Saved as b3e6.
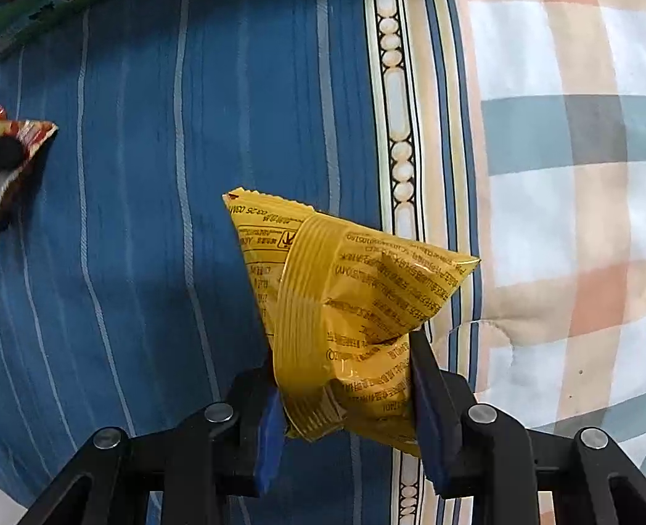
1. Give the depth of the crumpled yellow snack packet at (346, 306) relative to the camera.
9.5 cm.
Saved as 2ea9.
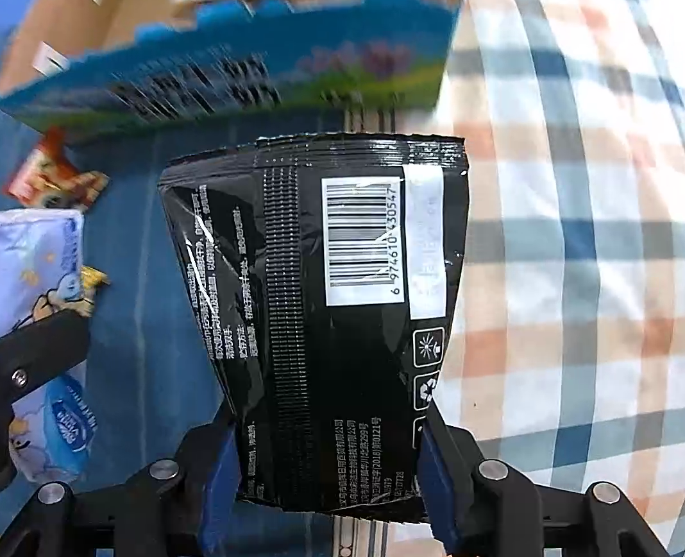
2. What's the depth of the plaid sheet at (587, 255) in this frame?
17.4 cm.
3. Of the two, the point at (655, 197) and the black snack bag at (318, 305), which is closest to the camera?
The black snack bag at (318, 305).
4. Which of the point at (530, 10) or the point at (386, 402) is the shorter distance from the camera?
The point at (386, 402).
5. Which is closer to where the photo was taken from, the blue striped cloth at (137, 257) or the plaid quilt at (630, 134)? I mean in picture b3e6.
The plaid quilt.
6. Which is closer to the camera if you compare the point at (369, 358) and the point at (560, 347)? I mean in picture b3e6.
The point at (369, 358).
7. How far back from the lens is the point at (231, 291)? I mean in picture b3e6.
15.5 cm.
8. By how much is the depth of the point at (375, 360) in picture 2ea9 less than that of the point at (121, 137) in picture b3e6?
6.7 cm.
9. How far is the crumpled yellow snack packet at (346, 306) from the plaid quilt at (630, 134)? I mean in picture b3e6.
14.0 cm.
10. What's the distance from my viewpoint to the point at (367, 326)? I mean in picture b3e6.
9.8 cm.
